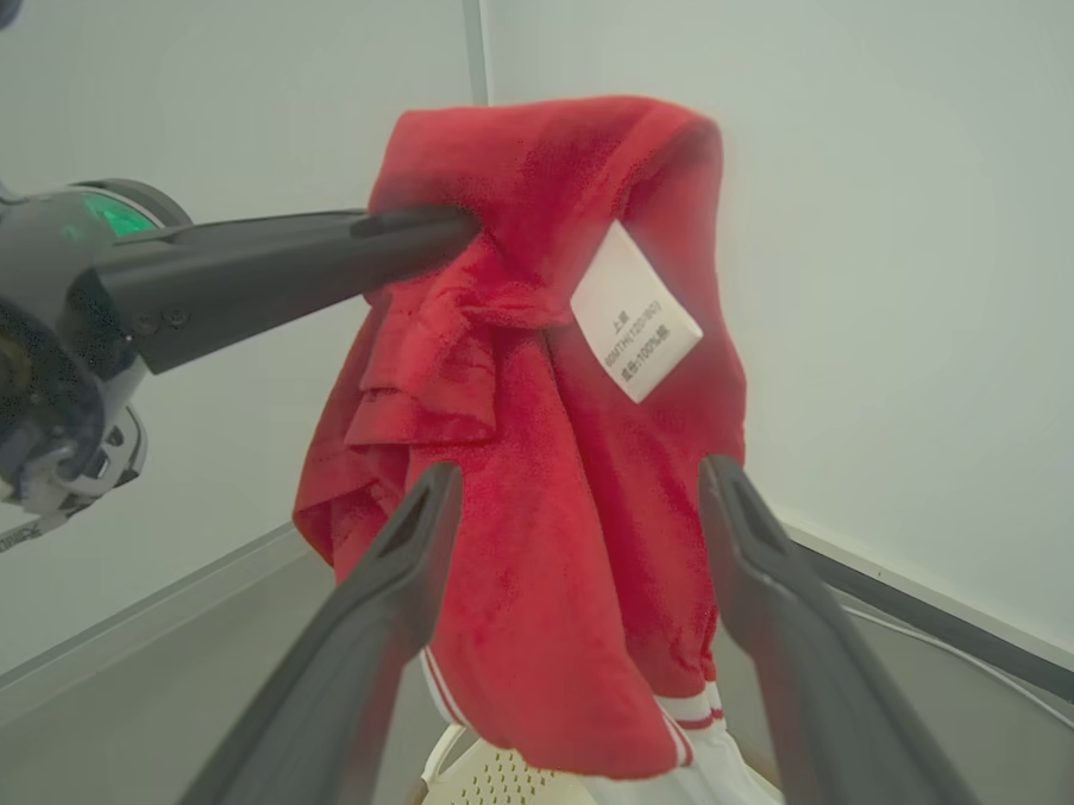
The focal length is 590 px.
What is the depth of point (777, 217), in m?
0.665
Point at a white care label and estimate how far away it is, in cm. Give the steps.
Pixel: (644, 333)
Opposite edges: (590, 266), (669, 371)
Size in pixels = √((669 - 590)² + (371 - 266)²) = 131 px
Physical size ≈ 2.9 cm
Distance = focal length · physical size / size in pixels = 590 · 2.9 / 131 = 13.1 cm
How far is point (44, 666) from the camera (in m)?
0.575
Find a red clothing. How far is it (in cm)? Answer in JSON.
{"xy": [575, 630], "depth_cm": 12.2}
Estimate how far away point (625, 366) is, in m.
0.129
